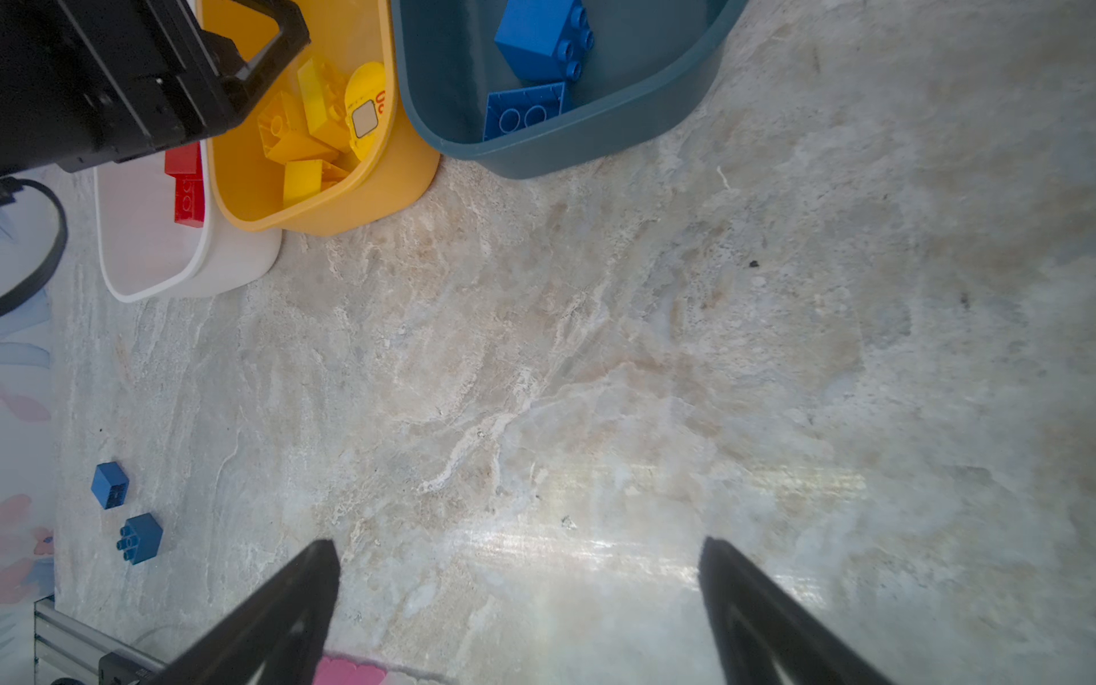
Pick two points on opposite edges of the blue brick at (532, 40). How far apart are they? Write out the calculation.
Actual size ≈ 5.5 cm
Endpoints: (495, 40), (593, 40)
Size in the image = 593 - 495 = 98 px
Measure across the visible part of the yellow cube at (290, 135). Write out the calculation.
Actual size ≈ 3.6 cm
Endpoints: (265, 155), (306, 124)
Size in the image = √((306 - 265)² + (155 - 124)²) = 51 px
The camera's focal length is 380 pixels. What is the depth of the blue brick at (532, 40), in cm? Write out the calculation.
Depth = focal length · actual size / size in the image = 380 · 5.5 / 98 = 21.3 cm
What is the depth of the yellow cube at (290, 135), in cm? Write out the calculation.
Depth = focal length · actual size / size in the image = 380 · 3.6 / 51 = 26.8 cm
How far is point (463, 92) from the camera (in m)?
0.243
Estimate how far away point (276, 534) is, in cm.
33.3
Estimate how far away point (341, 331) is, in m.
0.304
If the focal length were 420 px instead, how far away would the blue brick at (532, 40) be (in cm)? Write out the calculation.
Depth = focal length · actual size / size in the image = 420 · 5.5 / 98 = 23.6 cm
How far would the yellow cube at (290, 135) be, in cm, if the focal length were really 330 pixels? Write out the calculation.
Depth = focal length · actual size / size in the image = 330 · 3.6 / 51 = 23.3 cm
